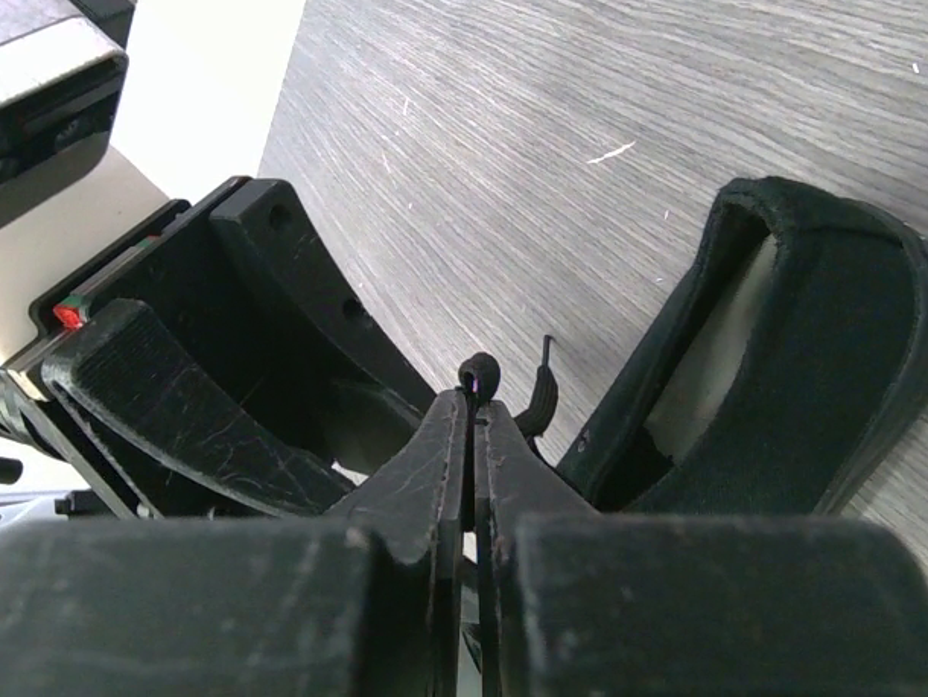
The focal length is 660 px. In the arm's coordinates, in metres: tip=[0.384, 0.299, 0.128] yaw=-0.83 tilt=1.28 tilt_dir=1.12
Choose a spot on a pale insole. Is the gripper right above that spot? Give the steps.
Pale insole: at (683, 411)
Spot straight below the gripper: (632, 421)
Offset right in the picture ≈ 0.014 m
Offset up in the picture ≈ 0.002 m
Picture right, in the arm's axes = (cos(yaw), sin(yaw)) = (cos(-0.83), sin(-0.83)) = (0.675, -0.738)
Picture up, in the arm's axes = (-sin(yaw), cos(yaw)) = (0.738, 0.675)
Move = offset right · picture right + offset up · picture up = 0.014 · (0.675, -0.738) + 0.002 · (0.738, 0.675) = (0.011, -0.009) m
New position = tip + move = (0.384, 0.299) + (0.011, -0.009) = (0.395, 0.290) m
Length of the move = √(0.011² + (-0.009)²) = 0.014 m
Lined up (within 0.02 m)? 0.014 < 0.02, so yes
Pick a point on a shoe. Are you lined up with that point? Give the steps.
Shoe: at (787, 366)
Spot straight below the gripper: (632, 421)
Offset right in the picture ≈ 0.046 m
Offset up in the picture ≈ 0.009 m
Picture right, in the arm's axes = (cos(yaw), sin(yaw)) = (cos(-0.83), sin(-0.83)) = (0.675, -0.738)
Picture up, in the arm's axes = (-sin(yaw), cos(yaw)) = (0.738, 0.675)
Move = offset right · picture right + offset up · picture up = 0.046 · (0.675, -0.738) + 0.009 · (0.738, 0.675) = (0.038, -0.028) m
New position = tip + move = (0.384, 0.299) + (0.038, -0.028) = (0.422, 0.271) m
Length of the move = √(0.038² + (-0.028)²) = 0.047 m
Lined up (within 0.02 m)? 0.047 ≥ 0.02, so no
